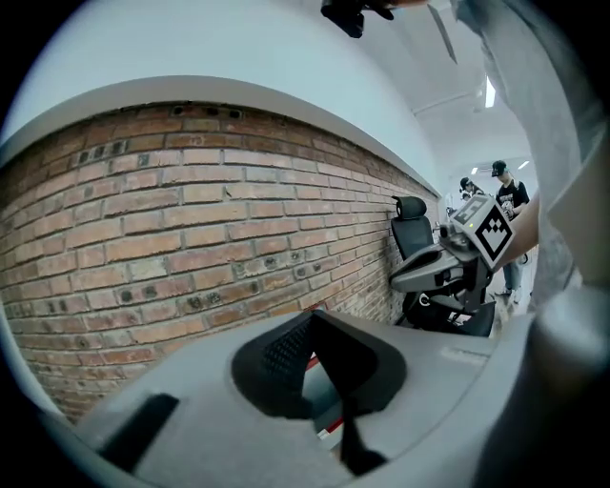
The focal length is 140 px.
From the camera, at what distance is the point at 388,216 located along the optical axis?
95.3 cm

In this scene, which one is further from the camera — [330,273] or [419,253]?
[330,273]

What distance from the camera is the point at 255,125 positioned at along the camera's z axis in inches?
16.33

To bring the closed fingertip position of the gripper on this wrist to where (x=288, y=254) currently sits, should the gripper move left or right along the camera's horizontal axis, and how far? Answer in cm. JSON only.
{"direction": "left", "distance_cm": 7.8}

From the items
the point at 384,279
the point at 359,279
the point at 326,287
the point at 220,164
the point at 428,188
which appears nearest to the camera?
the point at 220,164

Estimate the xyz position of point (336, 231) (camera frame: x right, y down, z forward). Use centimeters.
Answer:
(12.8, -4.9, 63.7)

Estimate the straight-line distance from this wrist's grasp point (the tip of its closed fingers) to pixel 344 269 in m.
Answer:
0.584

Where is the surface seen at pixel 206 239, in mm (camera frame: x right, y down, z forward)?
(-281, -6, 347)

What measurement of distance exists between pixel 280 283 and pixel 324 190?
0.419 meters

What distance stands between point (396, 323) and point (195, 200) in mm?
1620

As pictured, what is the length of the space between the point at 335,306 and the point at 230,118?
2.819 feet

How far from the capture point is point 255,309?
423 mm

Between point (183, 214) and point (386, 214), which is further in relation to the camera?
point (386, 214)

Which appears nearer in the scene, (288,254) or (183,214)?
(183,214)

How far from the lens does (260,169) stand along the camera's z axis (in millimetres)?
436

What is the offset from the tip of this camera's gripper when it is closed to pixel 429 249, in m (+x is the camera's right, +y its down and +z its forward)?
(0.202, -0.041, 0.097)

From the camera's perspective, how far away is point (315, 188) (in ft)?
1.865

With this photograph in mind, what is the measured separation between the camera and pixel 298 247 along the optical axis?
20.50 inches

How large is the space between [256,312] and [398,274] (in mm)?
419

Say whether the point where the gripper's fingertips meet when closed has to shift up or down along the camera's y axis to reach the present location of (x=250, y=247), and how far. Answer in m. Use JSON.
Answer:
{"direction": "up", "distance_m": 0.037}

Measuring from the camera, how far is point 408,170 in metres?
1.058

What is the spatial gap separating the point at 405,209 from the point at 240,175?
2.910 feet

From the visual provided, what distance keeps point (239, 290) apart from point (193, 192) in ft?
1.029

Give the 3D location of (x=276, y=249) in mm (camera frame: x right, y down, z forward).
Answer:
(-105, 24, 470)

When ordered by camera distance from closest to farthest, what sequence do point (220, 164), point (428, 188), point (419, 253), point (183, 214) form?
1. point (419, 253)
2. point (183, 214)
3. point (220, 164)
4. point (428, 188)

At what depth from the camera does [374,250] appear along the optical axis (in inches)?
32.47

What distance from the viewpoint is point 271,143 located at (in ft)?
1.483
